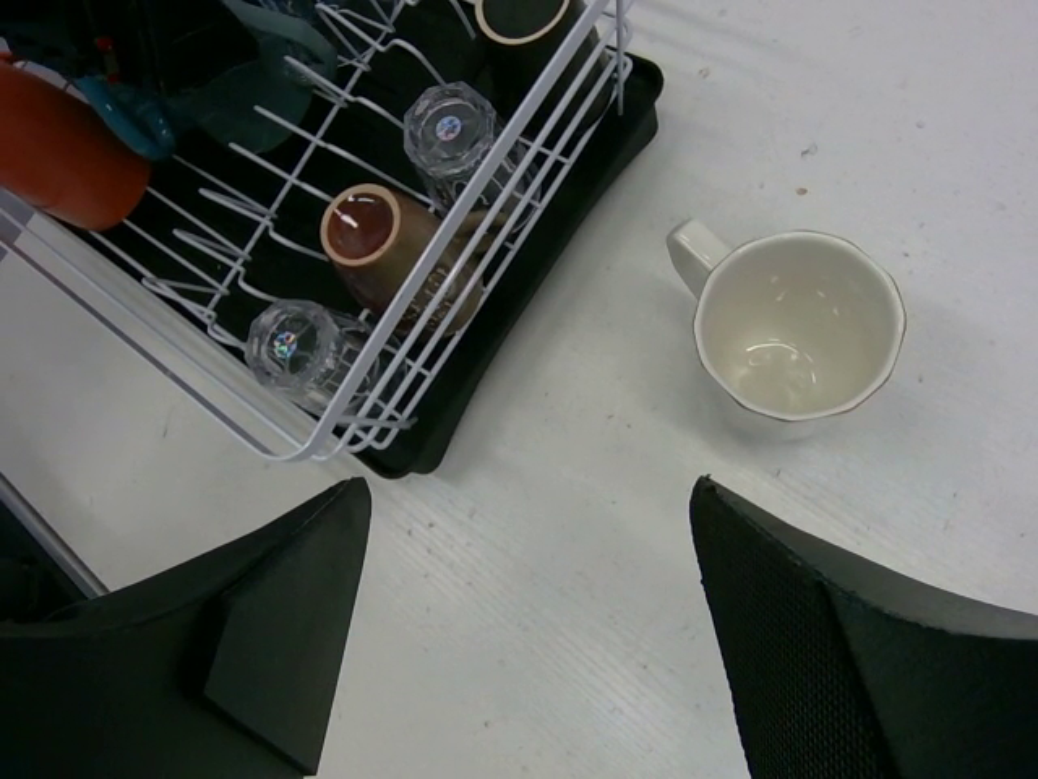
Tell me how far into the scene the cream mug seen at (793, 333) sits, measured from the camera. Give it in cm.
About 33.8 cm from the camera.
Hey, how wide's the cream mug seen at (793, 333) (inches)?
I'd estimate 3.2 in.
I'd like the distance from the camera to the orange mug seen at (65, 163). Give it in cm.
Somewhere near 41.4 cm.
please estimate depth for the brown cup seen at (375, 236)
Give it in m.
Roughly 0.291 m.
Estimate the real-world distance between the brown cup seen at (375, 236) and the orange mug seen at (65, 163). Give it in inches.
Straight line: 10.9 in.
